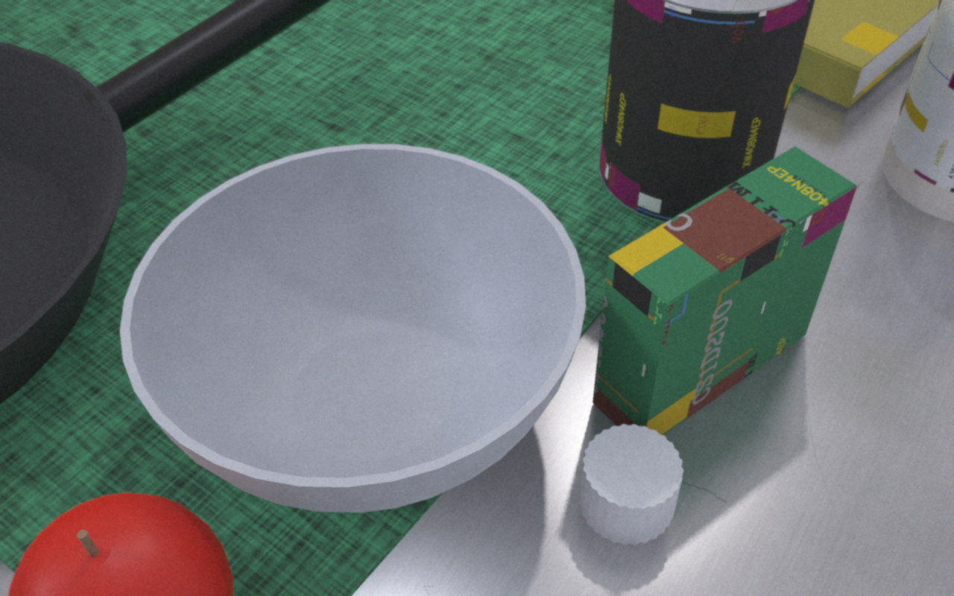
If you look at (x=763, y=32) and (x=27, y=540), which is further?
(x=763, y=32)

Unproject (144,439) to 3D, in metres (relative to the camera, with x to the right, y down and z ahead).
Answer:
(-0.119, 0.051, 0.355)

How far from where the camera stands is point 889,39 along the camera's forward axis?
0.476 metres

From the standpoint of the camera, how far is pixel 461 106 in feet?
1.587

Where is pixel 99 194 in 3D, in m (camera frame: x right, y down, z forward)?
(-0.157, -0.043, 0.413)

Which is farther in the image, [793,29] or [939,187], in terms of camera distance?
[939,187]

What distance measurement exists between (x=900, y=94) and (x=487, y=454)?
32.2cm

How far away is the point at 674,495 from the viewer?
12.40 inches

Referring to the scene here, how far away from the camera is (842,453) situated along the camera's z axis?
1.140ft

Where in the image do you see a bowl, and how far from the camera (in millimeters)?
(354, 325), 383 millimeters

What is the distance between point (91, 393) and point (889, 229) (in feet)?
1.084

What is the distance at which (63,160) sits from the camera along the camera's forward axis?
1.451ft

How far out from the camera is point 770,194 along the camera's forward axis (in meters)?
0.324

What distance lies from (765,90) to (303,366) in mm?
202

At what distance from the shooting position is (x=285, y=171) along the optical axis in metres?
0.366

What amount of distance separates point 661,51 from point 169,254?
0.190 metres

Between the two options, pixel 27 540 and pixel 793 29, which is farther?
pixel 793 29

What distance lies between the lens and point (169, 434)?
0.286m
